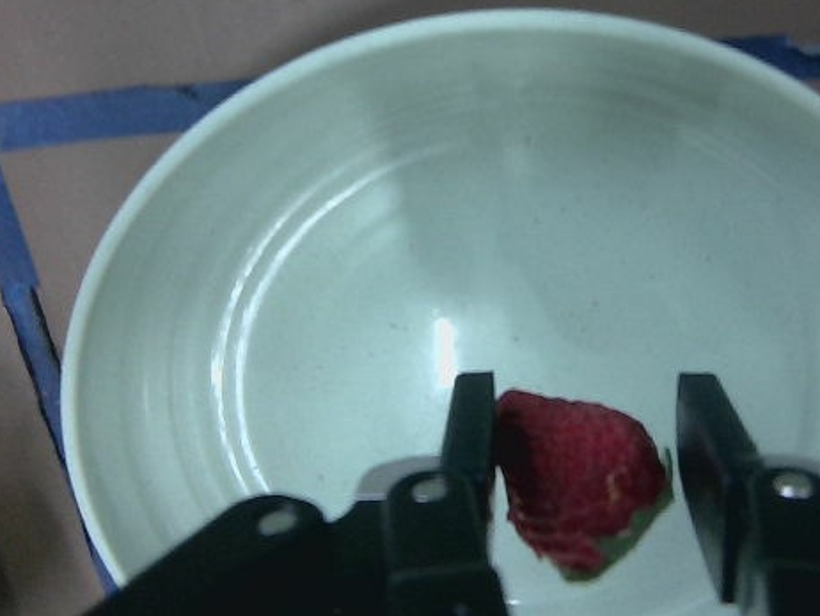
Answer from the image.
### In the image seen by the wrist camera, must the arm shift upward or downward to aim at the plate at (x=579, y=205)?
Up.

### How far must the jaws travel forward to reach the level of the plate? In inches, please. Roughly is fine.
Approx. 1 inch.

